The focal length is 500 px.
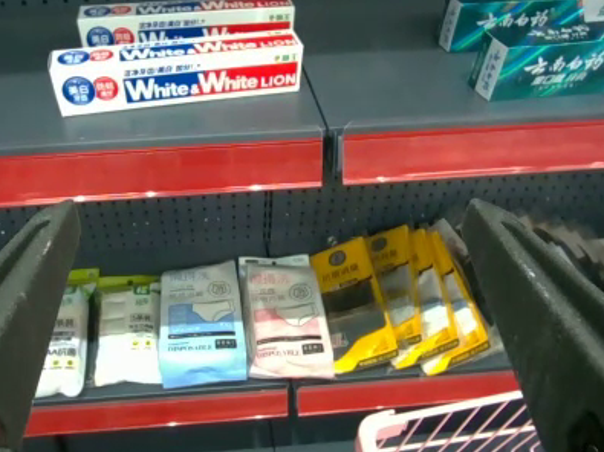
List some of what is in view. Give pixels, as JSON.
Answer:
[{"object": "pink wire basket", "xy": [447, 449]}]

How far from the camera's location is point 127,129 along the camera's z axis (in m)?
0.384

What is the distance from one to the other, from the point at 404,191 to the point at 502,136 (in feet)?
1.400

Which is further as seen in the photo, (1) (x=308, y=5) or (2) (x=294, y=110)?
(1) (x=308, y=5)

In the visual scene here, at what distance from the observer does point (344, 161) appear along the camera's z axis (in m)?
0.403

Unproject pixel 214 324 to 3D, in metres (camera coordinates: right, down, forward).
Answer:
(-0.126, 0.141, 0.707)

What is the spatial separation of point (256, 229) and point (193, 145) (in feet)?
1.514

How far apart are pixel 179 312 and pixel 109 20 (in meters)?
0.412

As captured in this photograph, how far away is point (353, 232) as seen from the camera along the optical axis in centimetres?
88.6

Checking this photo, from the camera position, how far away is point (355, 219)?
2.854ft

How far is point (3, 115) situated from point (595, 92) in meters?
0.515

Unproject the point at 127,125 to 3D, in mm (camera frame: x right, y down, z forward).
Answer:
(-140, -81, 389)

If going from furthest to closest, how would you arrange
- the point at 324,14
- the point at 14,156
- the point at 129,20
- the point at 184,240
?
the point at 184,240, the point at 324,14, the point at 129,20, the point at 14,156

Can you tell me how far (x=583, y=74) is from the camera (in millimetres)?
470

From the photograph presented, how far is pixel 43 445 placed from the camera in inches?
36.05

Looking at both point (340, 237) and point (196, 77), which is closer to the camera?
point (196, 77)

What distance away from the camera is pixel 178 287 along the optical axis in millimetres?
748

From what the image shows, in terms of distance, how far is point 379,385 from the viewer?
726mm
